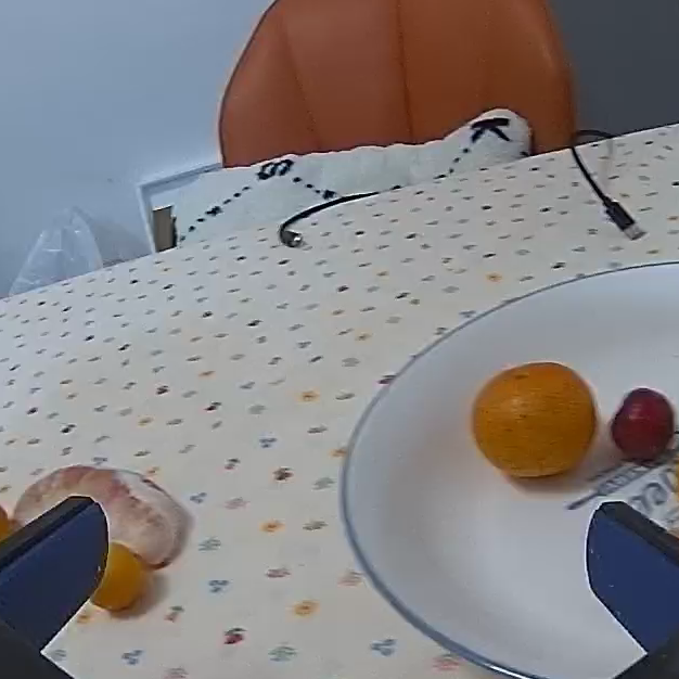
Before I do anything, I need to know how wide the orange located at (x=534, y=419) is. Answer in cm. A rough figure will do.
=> 4 cm, roughly.
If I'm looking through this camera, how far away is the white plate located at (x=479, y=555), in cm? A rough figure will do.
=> About 25 cm.
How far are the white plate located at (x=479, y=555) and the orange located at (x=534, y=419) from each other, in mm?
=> That's roughly 48 mm.
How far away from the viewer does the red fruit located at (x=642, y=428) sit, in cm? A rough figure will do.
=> Estimated at 26 cm.
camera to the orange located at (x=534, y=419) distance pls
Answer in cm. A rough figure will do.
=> Somewhere near 26 cm.
